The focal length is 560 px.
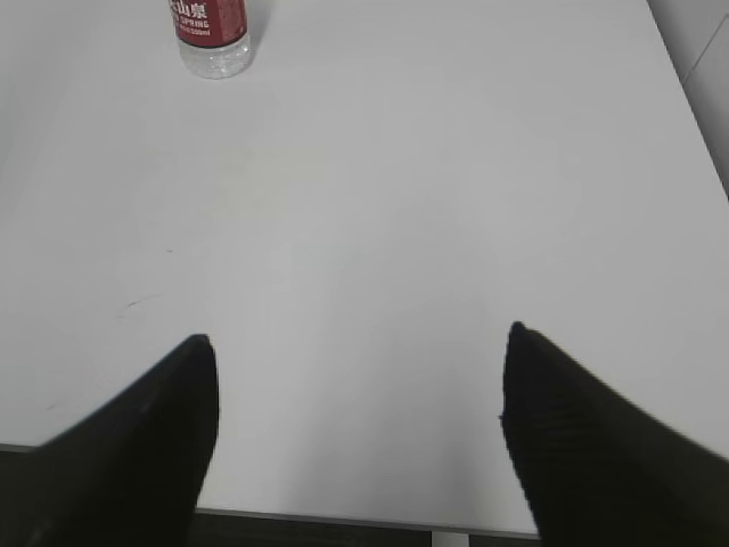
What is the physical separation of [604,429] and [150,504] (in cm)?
6.8

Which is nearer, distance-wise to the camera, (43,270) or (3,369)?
(3,369)

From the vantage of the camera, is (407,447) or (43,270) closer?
(407,447)

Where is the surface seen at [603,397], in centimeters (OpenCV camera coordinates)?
(3.8, 2.3, 9.1)

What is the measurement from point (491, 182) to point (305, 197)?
0.15 metres

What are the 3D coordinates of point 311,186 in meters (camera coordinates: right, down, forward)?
(-0.043, -0.052, 0.435)

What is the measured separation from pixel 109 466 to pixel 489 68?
0.53 meters

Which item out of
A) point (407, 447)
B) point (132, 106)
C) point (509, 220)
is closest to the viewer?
point (407, 447)

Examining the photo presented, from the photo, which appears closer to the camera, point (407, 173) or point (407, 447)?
point (407, 447)

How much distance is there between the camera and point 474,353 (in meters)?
0.36

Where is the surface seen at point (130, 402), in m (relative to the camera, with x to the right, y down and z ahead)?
(-0.037, 0.024, 0.089)

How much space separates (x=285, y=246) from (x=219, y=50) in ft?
0.66

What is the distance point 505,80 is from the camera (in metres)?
0.53

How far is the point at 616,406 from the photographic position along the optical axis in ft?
0.29

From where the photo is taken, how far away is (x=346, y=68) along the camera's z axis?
1.731 ft

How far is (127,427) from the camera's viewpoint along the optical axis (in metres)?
0.08

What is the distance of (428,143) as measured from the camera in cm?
47.2

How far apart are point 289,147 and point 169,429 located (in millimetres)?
385

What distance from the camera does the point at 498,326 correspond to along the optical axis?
369mm

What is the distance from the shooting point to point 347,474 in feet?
1.01

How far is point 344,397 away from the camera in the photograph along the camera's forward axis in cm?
33.4

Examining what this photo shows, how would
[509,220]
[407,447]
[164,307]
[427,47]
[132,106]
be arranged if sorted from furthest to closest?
[427,47] → [132,106] → [509,220] → [164,307] → [407,447]
